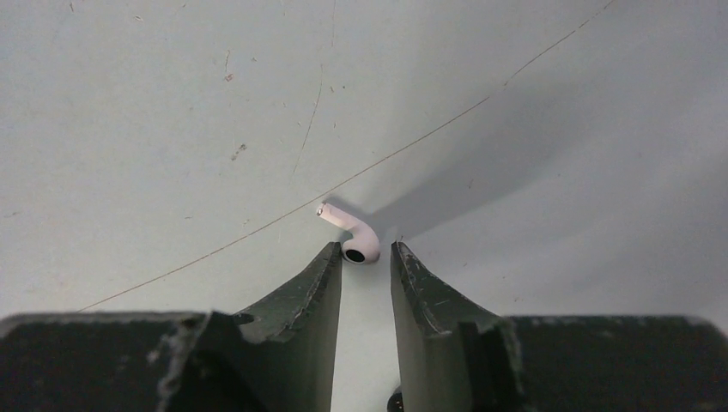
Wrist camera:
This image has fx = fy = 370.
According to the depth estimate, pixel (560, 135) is 162 mm from the camera.
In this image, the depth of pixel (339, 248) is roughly 141 mm.
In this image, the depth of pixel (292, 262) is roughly 150 mm.
